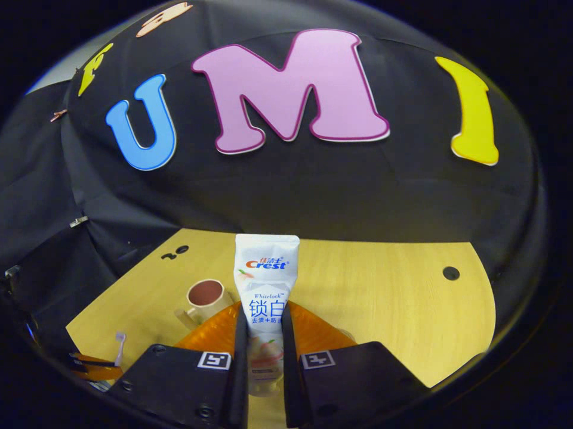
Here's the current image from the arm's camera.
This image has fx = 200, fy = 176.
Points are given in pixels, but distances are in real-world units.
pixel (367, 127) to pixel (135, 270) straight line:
83.7cm.
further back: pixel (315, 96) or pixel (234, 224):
Pixel (234, 224).
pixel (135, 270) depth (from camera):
50.3cm.
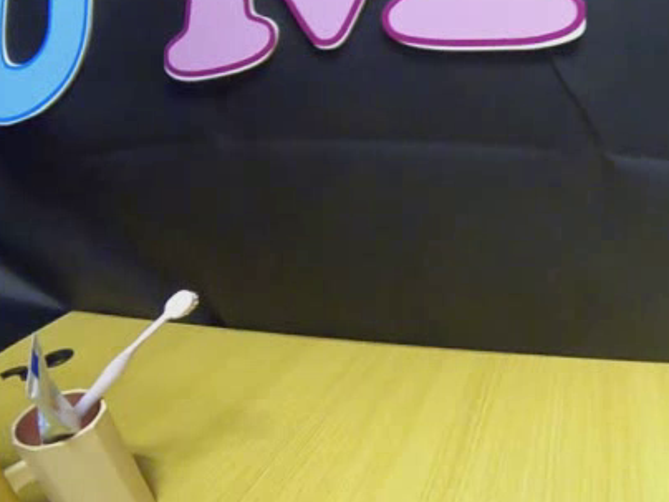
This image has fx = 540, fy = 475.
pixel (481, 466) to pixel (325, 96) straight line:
36.7cm.
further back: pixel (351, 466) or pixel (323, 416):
Pixel (323, 416).
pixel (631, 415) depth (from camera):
37.8cm.
